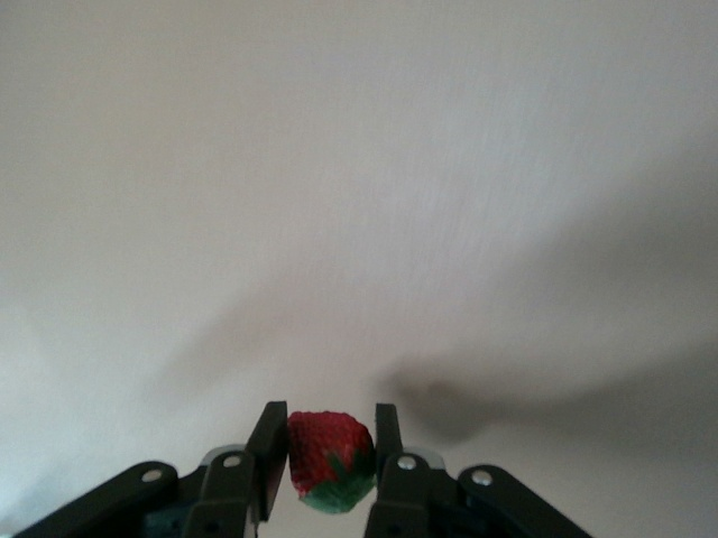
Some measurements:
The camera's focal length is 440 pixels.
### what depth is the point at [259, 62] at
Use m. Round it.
0.21m

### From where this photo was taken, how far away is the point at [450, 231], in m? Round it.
0.17m

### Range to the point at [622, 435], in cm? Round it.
16cm

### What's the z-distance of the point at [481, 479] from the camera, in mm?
107mm

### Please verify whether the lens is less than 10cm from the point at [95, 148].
No

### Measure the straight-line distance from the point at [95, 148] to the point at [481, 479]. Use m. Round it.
0.29m

